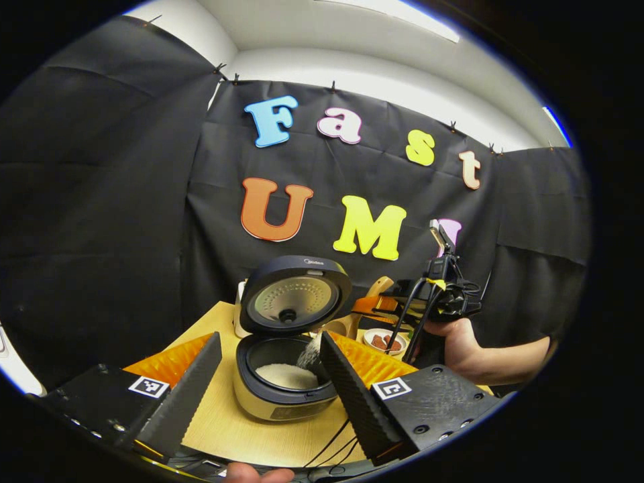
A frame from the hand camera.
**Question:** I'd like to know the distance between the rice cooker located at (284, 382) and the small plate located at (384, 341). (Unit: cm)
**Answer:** 54.2 cm

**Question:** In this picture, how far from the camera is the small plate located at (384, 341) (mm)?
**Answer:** 792 mm

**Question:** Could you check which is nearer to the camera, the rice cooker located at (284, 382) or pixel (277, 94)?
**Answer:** The rice cooker located at (284, 382)

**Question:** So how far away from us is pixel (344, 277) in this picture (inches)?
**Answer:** 16.0 in

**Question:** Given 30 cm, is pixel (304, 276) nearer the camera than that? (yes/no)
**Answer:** No

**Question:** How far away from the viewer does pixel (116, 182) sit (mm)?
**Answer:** 472 mm

